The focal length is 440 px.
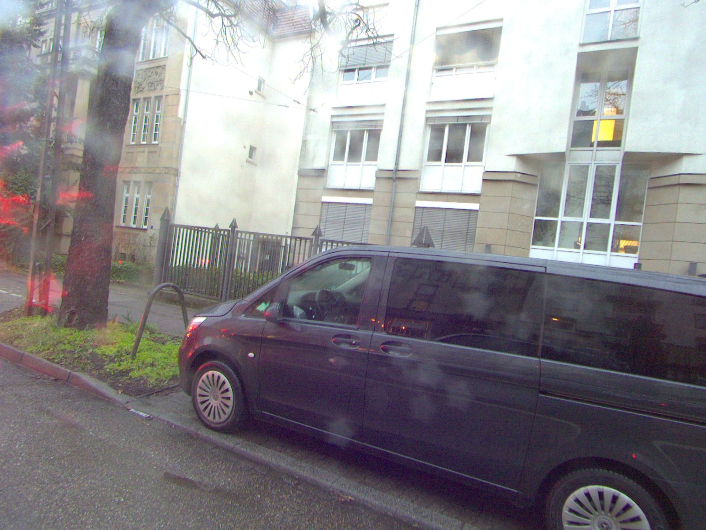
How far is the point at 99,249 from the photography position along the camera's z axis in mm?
6542

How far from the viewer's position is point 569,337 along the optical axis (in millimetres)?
2750

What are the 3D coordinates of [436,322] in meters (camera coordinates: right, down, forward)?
(0.59, 0.39, 3.08)

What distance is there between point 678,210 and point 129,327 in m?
13.2

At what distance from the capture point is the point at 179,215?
838 inches

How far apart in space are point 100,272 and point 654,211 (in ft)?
43.8

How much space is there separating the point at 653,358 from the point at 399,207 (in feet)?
42.0

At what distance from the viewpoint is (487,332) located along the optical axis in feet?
9.69

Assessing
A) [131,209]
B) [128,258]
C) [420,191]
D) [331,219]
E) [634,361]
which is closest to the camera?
[634,361]

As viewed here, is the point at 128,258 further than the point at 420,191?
Yes

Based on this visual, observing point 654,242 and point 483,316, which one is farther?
point 654,242

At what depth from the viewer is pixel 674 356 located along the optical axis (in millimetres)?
2423

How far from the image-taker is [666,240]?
11563 millimetres

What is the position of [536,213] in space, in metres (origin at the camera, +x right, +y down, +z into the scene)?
(5.71, -1.52, 13.55)

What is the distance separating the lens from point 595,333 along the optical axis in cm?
266

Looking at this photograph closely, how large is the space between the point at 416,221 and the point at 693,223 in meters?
7.59

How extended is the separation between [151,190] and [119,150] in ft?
66.0

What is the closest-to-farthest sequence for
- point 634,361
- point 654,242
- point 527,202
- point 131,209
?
1. point 634,361
2. point 654,242
3. point 527,202
4. point 131,209

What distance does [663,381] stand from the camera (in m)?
2.51

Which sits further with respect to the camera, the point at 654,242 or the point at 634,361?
the point at 654,242

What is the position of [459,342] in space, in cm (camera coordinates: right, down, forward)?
(74, 51, 301)

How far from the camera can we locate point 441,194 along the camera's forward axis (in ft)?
47.3

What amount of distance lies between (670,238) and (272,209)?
19057 mm
